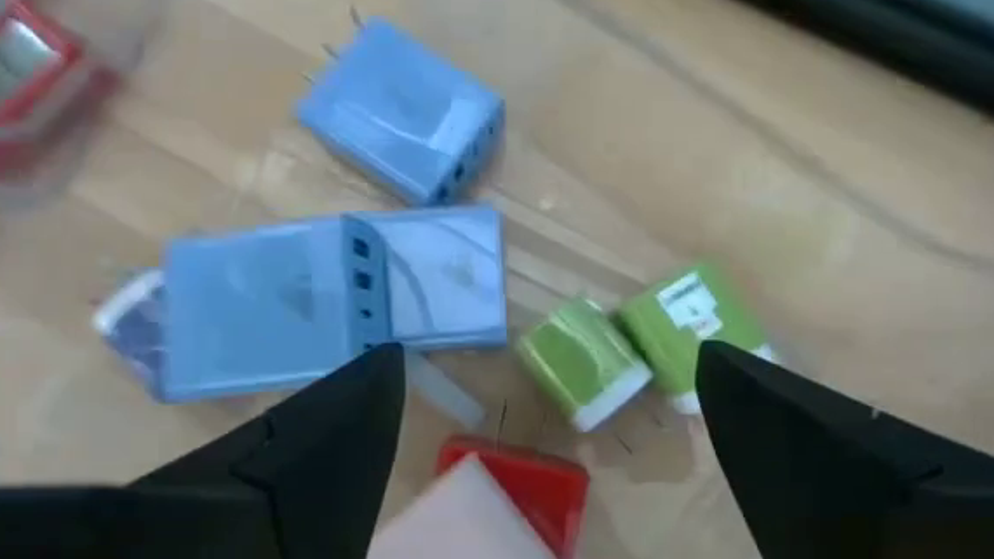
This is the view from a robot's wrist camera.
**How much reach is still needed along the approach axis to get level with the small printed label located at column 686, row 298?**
around 5.8cm

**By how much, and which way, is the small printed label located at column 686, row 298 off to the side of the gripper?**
right 4.3cm

